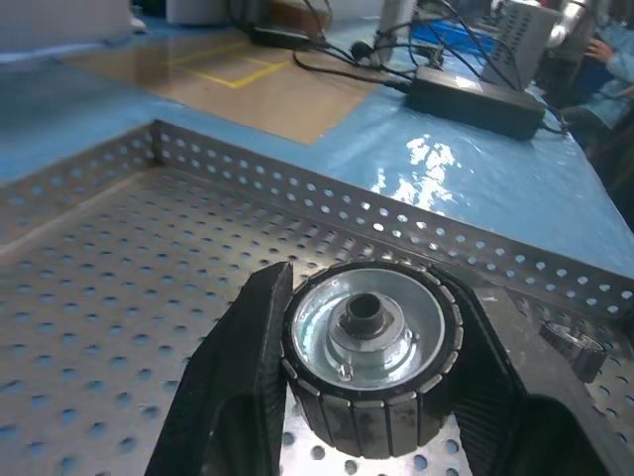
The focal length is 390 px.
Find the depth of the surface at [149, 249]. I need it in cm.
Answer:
24.6
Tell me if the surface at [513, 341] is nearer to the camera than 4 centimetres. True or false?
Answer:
False
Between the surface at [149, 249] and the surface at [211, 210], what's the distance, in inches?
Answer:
2.4
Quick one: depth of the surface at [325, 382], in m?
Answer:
0.073
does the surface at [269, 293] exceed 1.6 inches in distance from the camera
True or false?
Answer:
True
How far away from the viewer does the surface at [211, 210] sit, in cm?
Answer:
29.2
